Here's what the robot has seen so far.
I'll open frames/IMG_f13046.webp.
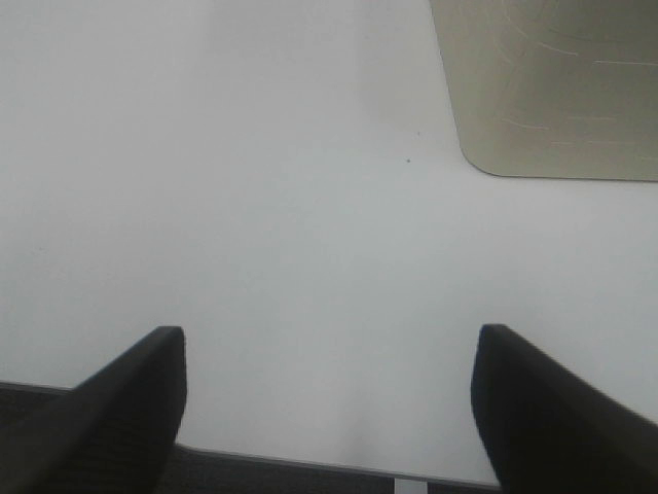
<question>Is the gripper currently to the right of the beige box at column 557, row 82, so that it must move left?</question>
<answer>Nope</answer>
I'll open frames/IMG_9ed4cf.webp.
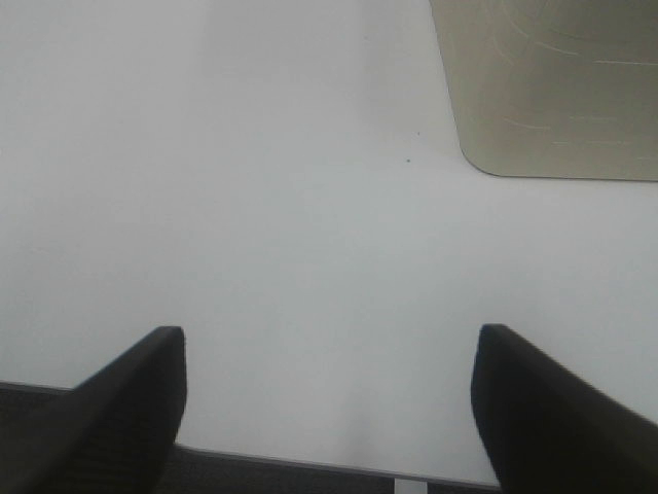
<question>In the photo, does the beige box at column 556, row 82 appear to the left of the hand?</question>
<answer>Nope</answer>
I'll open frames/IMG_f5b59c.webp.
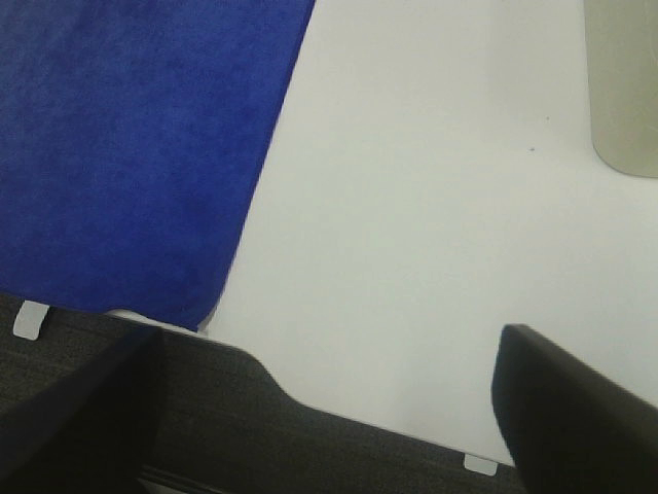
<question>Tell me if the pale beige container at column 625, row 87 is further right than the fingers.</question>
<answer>Yep</answer>
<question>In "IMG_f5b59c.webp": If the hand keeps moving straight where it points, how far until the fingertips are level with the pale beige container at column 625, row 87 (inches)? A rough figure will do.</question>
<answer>~11in</answer>
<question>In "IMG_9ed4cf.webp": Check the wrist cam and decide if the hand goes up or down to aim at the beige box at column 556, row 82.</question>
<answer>Up</answer>
